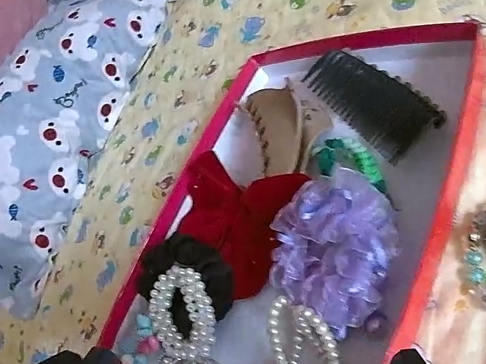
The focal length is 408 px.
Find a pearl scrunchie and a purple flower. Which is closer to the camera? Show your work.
Pearl scrunchie: at (178, 310), depth: about 26.2 cm
Purple flower: at (333, 252), depth: about 18.9 cm
Comparison: 18.9 < 26.2
Answer: purple flower
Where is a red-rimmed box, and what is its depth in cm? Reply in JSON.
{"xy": [453, 186], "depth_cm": 18.0}
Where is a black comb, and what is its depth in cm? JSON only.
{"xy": [374, 100], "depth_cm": 25.4}
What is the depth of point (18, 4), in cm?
58.1
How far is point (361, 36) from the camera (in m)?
0.267
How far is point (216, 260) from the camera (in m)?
0.258
